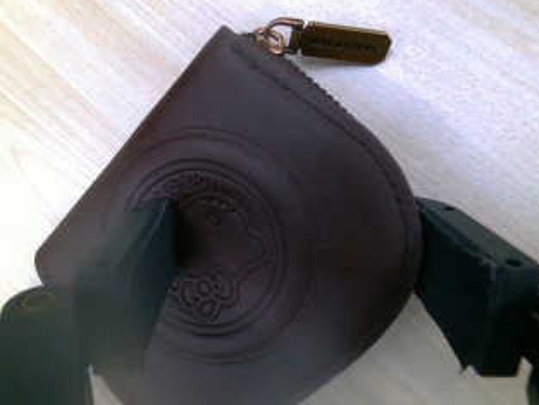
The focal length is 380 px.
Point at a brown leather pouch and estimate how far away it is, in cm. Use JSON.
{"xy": [283, 181], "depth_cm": 9.3}
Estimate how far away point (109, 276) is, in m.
0.066
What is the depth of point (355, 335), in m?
0.093
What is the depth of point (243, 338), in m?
0.101
